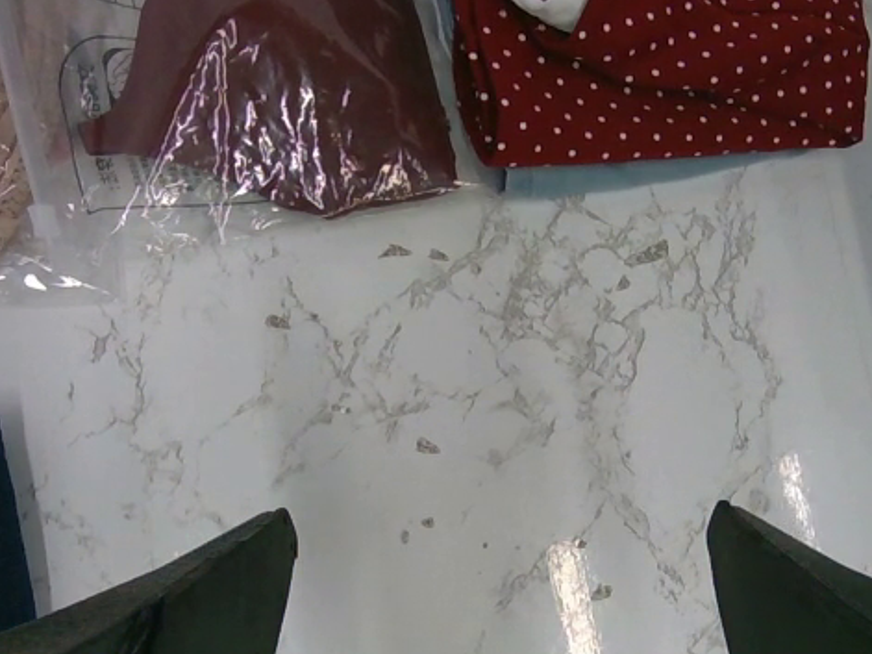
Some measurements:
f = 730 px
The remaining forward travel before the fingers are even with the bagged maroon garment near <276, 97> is 0.22 m.
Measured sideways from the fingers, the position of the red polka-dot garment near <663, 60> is 0.07 m right.
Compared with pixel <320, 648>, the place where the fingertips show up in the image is higher.
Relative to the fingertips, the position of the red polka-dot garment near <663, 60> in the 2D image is higher.
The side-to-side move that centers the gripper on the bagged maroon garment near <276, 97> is 0.09 m left.
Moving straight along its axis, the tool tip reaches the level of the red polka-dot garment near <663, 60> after 0.25 m.
